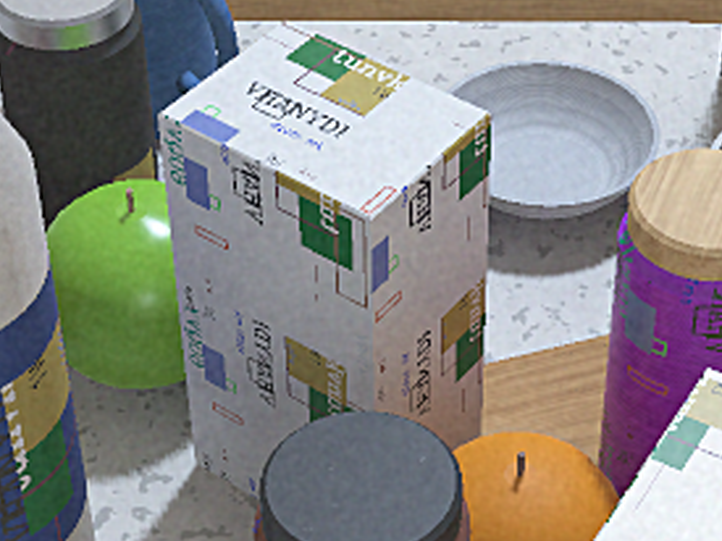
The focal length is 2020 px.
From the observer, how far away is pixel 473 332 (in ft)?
2.380

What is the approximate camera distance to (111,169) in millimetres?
856

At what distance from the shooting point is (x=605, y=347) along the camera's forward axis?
823 millimetres

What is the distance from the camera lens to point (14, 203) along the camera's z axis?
609mm

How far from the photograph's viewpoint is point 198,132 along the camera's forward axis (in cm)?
65.8

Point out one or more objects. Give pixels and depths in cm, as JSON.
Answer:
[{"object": "bowl", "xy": [560, 135], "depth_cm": 91.8}]

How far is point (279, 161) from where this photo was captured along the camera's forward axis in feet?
2.122

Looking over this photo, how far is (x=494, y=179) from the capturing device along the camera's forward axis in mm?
896
